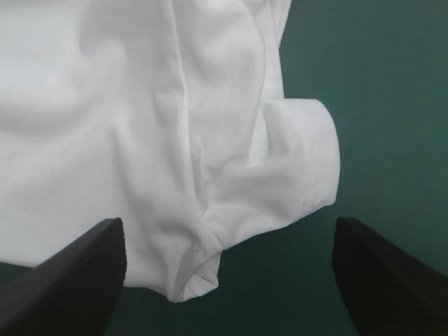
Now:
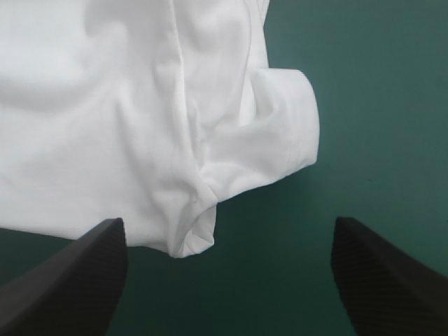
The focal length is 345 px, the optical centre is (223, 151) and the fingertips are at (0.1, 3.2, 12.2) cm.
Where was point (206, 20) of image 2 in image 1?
[214, 48]
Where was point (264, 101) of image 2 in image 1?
[279, 137]
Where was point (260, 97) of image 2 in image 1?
[274, 133]
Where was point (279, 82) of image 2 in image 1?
[296, 116]
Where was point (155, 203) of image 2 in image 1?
[154, 246]
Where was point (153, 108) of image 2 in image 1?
[153, 140]
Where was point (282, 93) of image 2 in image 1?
[298, 130]
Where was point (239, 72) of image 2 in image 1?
[250, 108]
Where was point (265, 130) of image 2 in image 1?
[278, 171]
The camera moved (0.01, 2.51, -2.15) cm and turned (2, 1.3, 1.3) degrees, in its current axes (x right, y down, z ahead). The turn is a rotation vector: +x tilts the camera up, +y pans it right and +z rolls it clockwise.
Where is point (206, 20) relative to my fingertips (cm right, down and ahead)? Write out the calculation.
In image 1: (214, 48)
Lens distortion: small
With the camera's turn undone = (214, 48) rotated by (-2, -1.3, -1.3) degrees = (204, 61)
Parallax in y = 61 − 20 = 41 px
Pixels from centre = 61 − 151 = -90 px
Depth = (focal length × move down − pixels from centre × move ahead) ÷ parallax = (345 × 2.51 − (-90) × (-2.15)) ÷ 41 = (865.95 − 193.5) ÷ 41 = 672.45 ÷ 41 = 16.4 cm
Right of the camera = (x − centre x) × depth ÷ focal length = (206 − 223) × 16.4 ÷ 345 = -0.8 cm
Down from the camera = (y − centre y) × depth ÷ focal length = (20 − 151) × 16.4 ÷ 345 = -6.2 cm
Offset = (right, down, depth) − fingertips = (-0.8, -6.2, 16.4) − (0.1, 3.2, 12.2) = (-0.9, -9.4, 4.2) cm
Is that point where the fingertips would close? no
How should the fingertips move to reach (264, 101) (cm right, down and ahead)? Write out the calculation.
In image 1: (279, 137)
Lens distortion: small
With the camera's turn undone = (279, 137) rotated by (-2, -1.3, -1.3) degrees = (271, 148)
Parallax in y = 148 − 101 = 47 px
Pixels from centre = 148 − 151 = -3 px
Depth = (focal length × move down − pixels from centre × move ahead) ÷ parallax = (345 × 2.51 − (-3) × (-2.15)) ÷ 47 = (865.95 − 6.45) ÷ 47 = 859.5 ÷ 47 = 18.3 cm
Right of the camera = (x − centre x) × depth ÷ focal length = (264 − 223) × 18.3 ÷ 345 = 2.2 cm
Down from the camera = (y − centre y) × depth ÷ focal length = (101 − 151) × 18.3 ÷ 345 = -2.7 cm
Offset = (right, down, depth) − fingertips = (2.2, -2.7, 18.3) − (0.1, 3.2, 12.2) = (2.1, -5.9, 6.1) cm
Is that point where the fingertips would close? no
